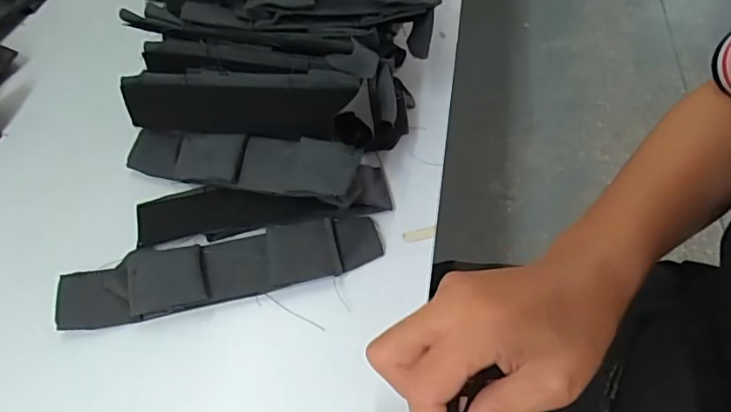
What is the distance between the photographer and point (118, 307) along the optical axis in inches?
14.35

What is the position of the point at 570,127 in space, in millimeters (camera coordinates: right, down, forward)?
(601, -228, 1503)

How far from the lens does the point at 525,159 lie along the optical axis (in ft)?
4.64

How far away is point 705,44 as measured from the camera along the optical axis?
5.765 feet

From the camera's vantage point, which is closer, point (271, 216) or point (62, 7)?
point (271, 216)

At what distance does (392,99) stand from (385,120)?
0.02 metres

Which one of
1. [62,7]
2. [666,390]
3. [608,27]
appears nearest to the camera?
[666,390]

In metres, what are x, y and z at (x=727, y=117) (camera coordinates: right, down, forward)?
(0.213, -0.052, 0.303)

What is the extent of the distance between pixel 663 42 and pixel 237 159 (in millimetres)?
1824

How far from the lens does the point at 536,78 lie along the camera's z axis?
1775 mm

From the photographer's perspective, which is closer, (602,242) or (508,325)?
(508,325)

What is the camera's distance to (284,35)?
392 millimetres

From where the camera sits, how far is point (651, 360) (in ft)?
1.04

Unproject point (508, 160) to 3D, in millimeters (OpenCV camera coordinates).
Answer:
(392, -126, 1414)

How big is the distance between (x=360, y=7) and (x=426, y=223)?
17.6cm

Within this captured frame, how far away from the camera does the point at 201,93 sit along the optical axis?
401 millimetres

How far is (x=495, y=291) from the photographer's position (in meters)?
0.21

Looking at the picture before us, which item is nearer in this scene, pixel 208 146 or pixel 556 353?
pixel 556 353

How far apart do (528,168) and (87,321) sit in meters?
1.24

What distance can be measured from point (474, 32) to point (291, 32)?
1.40 meters

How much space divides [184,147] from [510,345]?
1.040 feet

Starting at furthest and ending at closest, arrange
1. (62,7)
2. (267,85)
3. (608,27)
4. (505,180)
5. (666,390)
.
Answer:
(608,27)
(505,180)
(62,7)
(267,85)
(666,390)

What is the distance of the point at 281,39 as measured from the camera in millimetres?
394
